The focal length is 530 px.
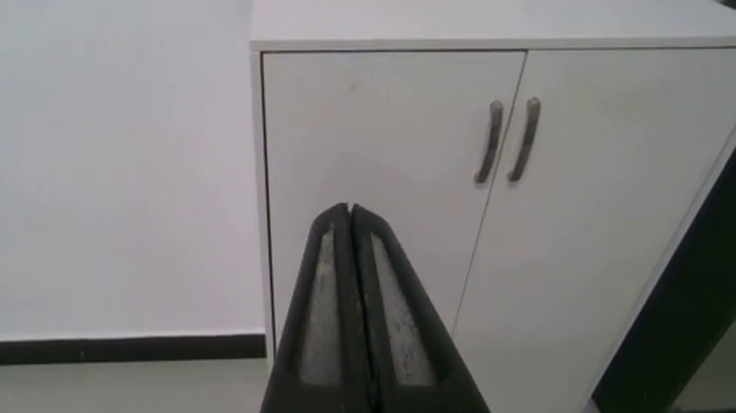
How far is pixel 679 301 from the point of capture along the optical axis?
82.1cm

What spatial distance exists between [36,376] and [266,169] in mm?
792

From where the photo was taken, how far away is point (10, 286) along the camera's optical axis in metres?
0.862

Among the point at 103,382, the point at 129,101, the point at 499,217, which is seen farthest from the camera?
the point at 103,382

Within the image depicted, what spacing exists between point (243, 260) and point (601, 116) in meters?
0.595

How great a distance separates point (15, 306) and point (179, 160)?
44.5cm

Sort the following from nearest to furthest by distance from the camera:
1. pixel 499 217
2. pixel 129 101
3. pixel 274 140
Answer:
1. pixel 274 140
2. pixel 499 217
3. pixel 129 101

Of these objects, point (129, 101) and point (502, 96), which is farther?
point (129, 101)

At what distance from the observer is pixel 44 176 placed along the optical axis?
75.6 cm

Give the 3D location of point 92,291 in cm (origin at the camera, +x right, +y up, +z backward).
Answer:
(-49.1, -15.1, -89.4)

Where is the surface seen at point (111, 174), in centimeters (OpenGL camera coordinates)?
(-38.8, 4.9, -77.5)

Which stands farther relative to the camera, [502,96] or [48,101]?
[48,101]

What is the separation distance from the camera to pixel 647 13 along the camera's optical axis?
0.567 m

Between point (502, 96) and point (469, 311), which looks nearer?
point (502, 96)

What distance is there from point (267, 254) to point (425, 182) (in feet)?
0.585

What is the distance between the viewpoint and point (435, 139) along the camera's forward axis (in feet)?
1.723

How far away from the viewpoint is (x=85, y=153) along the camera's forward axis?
2.453 feet

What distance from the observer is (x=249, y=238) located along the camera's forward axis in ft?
2.870

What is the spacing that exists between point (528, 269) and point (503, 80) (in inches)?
9.68

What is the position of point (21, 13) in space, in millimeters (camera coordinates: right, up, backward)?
(-428, 240, -634)

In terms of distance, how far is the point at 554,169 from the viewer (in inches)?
22.51

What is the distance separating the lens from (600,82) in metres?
0.521

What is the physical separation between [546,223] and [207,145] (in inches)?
18.49
